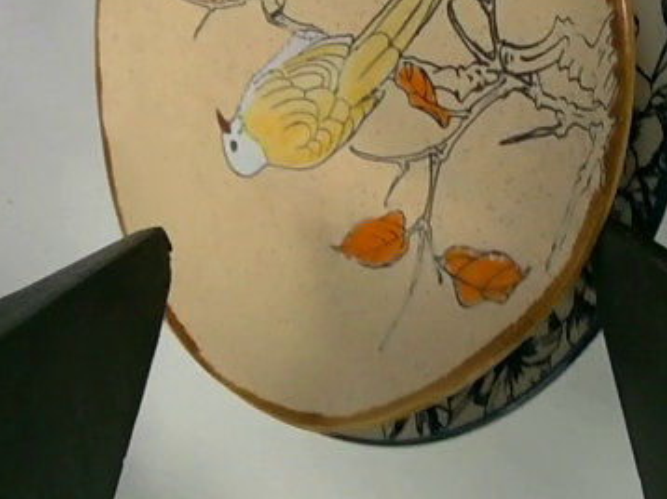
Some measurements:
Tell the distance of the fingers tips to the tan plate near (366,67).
About 6.2 centimeters straight-line.

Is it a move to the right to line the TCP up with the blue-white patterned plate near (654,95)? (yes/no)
Yes.

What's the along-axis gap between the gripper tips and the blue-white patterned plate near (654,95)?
2.4 centimeters forward.

